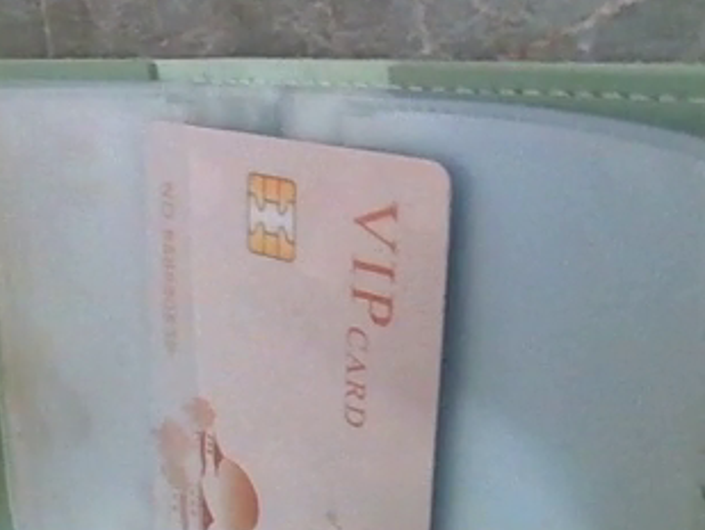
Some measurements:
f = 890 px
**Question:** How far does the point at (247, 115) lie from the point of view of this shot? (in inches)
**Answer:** 4.6 inches

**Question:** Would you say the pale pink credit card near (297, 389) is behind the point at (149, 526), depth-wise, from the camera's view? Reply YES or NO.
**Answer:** NO

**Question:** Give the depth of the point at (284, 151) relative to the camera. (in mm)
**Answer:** 112 millimeters

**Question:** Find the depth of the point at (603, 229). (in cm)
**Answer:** 9.2 centimeters

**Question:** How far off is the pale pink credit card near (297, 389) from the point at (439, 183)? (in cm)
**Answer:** 3.7 centimeters

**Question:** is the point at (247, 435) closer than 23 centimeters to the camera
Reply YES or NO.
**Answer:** YES

